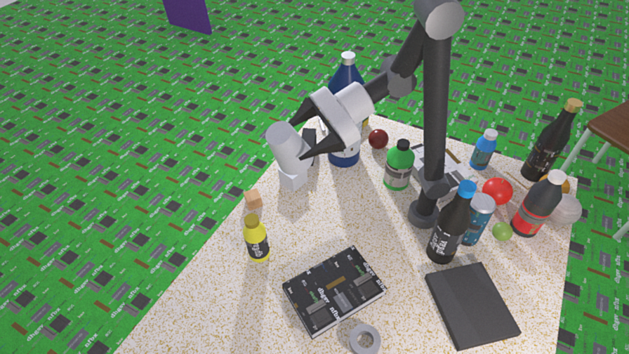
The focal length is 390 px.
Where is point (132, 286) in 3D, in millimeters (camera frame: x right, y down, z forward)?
(-855, 512, 1817)

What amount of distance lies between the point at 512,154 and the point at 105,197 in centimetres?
238.6

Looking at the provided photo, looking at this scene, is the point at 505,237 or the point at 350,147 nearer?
the point at 505,237

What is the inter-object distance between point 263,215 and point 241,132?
165.9 centimetres

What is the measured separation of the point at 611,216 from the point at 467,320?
1.790 m

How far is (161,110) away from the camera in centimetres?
268.2

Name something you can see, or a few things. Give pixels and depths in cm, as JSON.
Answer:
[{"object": "bottle", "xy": [451, 225], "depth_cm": 74.0}, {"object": "can", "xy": [479, 218], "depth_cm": 78.8}]

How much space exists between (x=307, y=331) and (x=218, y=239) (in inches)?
11.77

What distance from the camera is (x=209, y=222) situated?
204.9cm

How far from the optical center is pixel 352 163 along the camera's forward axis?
103.3 cm

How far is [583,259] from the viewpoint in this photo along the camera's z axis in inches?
73.11

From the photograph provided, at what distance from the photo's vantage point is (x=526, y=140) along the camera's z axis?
2408 mm

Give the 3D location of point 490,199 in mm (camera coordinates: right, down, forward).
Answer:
(359, 45, 791)

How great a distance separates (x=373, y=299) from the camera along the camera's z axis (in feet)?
2.571

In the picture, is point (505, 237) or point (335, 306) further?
point (505, 237)

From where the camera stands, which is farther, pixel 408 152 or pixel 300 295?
pixel 408 152

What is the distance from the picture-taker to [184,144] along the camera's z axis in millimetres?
2452

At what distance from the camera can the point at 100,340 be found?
1.655 m
